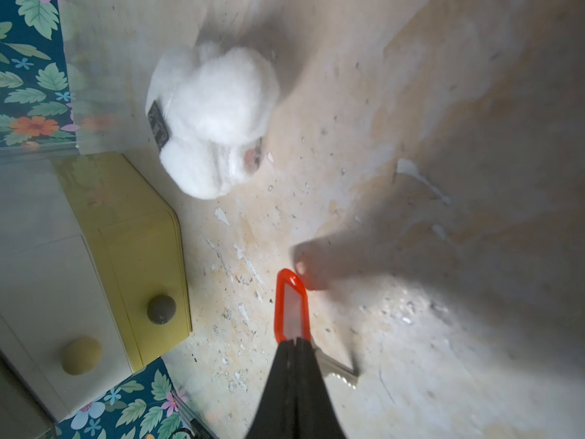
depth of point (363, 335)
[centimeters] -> 12.0 centimeters
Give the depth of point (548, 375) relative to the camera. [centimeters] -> 7.4 centimeters
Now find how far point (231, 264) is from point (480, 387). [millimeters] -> 162 millimeters
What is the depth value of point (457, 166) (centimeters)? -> 7.4 centimeters
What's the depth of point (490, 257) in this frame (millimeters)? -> 75 millimeters
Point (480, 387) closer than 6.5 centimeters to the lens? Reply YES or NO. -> NO
